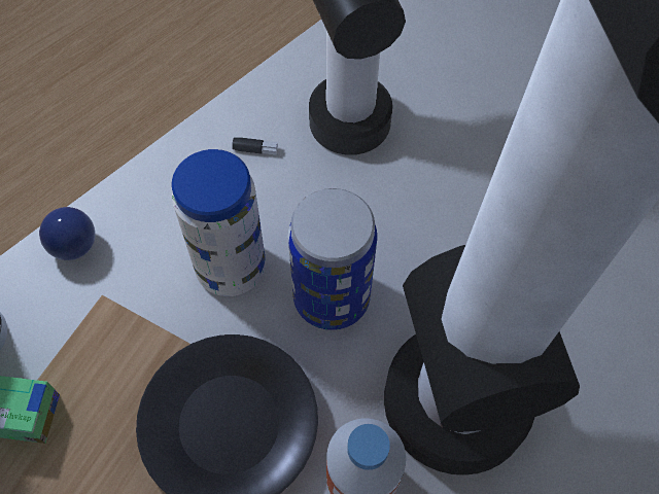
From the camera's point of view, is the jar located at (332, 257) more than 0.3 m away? Yep.
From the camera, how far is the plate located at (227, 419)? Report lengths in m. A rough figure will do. Looks like 0.69 m.
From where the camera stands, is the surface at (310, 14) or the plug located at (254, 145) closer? The plug located at (254, 145) is closest.
